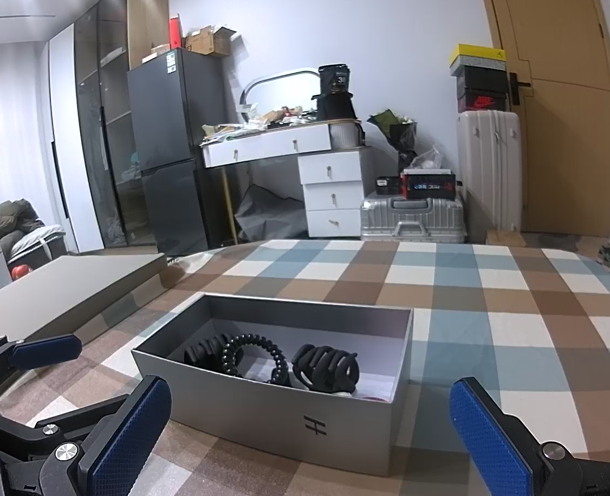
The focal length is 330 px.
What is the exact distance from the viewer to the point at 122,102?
7.022 ft

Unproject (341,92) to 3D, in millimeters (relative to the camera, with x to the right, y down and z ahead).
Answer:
(186, -833, 1646)

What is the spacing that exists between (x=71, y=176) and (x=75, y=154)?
0.23m

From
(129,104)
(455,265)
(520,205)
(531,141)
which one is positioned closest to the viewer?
(455,265)

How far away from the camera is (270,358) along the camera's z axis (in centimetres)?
28.5

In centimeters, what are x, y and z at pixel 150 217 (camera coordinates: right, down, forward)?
(-112.6, -24.1, 226.1)

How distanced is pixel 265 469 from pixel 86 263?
1.869 ft

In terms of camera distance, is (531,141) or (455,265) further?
(531,141)

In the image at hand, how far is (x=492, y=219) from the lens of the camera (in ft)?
4.80

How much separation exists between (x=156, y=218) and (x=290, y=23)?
1682 mm

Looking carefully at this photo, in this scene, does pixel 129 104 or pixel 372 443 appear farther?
pixel 129 104

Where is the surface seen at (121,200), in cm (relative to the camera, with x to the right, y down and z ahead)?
(-152.9, -42.5, 247.2)

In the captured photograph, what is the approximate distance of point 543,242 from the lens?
1.64 meters

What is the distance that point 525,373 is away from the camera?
0.22m

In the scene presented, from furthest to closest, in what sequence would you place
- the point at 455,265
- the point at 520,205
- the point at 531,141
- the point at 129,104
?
1. the point at 129,104
2. the point at 531,141
3. the point at 520,205
4. the point at 455,265

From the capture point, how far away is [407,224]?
1447 millimetres

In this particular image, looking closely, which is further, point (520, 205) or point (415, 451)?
point (520, 205)

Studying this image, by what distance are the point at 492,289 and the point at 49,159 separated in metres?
3.69

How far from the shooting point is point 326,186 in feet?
5.90

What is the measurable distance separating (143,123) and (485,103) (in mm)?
2097

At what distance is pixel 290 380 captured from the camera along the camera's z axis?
25.9 cm

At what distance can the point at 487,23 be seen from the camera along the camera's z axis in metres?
1.51

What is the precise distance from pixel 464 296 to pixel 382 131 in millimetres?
1676
